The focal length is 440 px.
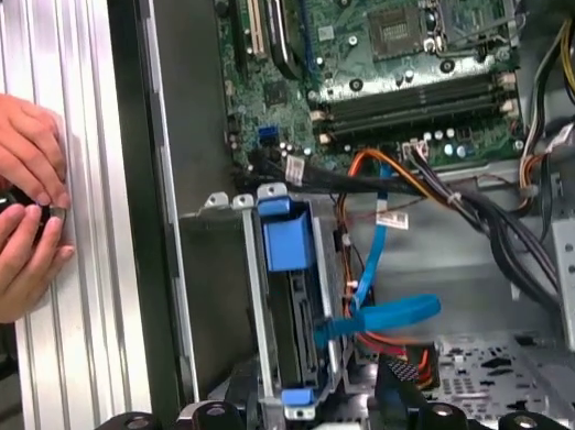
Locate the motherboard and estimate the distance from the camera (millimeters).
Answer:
[383,41], 367 millimeters

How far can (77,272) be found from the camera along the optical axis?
0.473m

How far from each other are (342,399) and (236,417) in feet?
0.544

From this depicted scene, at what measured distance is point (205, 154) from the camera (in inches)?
12.89

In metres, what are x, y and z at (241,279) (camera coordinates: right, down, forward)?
(-0.041, 0.058, 0.395)

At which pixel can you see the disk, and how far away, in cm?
(297,317), 24.7 cm

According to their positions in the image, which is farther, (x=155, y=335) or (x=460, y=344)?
(x=460, y=344)

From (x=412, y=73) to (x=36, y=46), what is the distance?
1.365 feet

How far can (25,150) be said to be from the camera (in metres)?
0.446

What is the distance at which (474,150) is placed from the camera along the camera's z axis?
34.8cm

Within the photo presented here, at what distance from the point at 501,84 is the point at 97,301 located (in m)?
0.436

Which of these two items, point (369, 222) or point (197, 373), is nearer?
point (197, 373)

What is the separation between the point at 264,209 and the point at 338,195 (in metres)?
0.106

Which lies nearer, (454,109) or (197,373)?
(197,373)

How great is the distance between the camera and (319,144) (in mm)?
382

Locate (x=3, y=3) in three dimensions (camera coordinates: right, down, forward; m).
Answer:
(-0.330, -0.246, 0.505)

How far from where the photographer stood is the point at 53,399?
1.569 ft

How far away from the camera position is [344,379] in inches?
10.71

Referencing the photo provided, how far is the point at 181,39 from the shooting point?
30.7 cm
